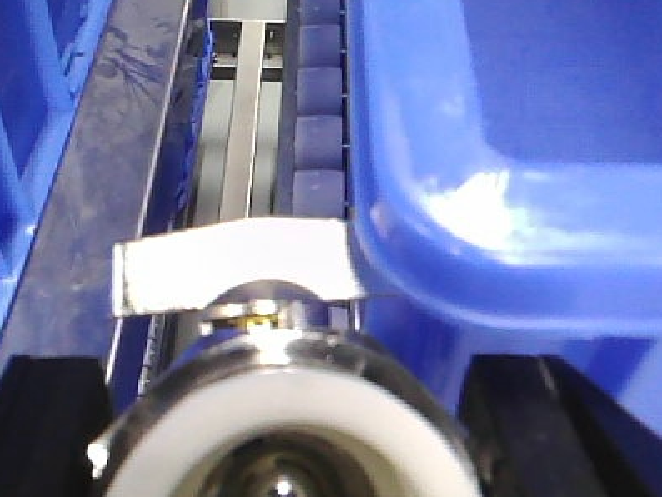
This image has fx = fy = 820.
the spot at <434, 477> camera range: 9.0 centimeters
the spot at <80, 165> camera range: 30.9 centimeters
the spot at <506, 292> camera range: 11.1 centimeters
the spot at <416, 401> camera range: 9.3 centimeters
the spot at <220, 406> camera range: 8.8 centimeters
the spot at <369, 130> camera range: 12.5 centimeters
